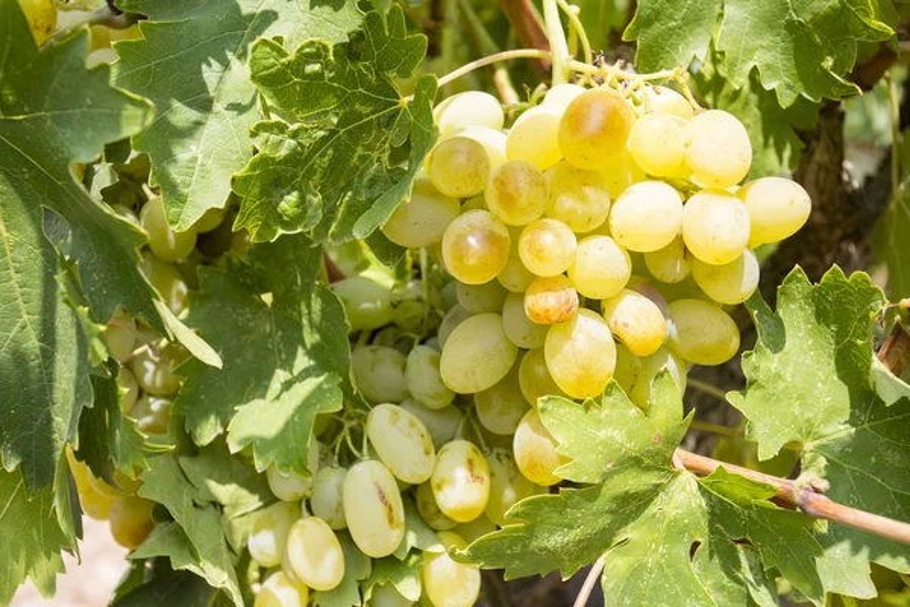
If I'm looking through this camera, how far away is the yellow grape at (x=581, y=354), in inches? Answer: 14.8 inches
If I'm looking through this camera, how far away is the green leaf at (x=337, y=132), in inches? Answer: 15.3 inches
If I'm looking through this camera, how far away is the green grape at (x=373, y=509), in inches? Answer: 15.7 inches
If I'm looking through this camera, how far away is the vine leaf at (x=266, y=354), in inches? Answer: 16.6 inches
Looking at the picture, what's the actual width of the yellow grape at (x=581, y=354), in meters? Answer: 0.017 meters
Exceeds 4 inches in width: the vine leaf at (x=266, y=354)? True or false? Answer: false
